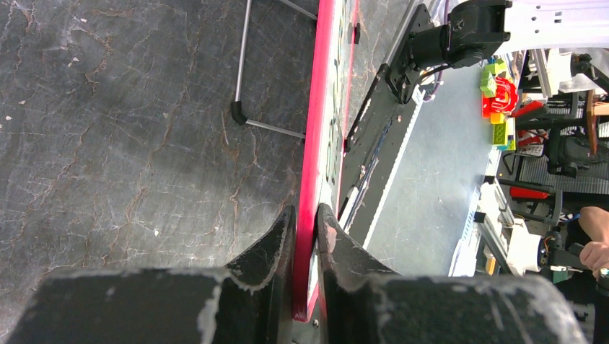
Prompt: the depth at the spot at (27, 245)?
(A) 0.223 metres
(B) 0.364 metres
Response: (A) 0.223 metres

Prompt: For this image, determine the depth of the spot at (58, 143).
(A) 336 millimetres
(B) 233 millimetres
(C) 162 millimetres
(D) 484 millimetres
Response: (B) 233 millimetres

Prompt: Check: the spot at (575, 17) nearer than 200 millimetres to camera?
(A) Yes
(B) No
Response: (B) No

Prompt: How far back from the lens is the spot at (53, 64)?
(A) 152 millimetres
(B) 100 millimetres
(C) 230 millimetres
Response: (C) 230 millimetres

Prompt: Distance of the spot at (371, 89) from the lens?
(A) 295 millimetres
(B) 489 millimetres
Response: (B) 489 millimetres

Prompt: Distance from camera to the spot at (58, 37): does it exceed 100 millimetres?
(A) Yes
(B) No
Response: (A) Yes

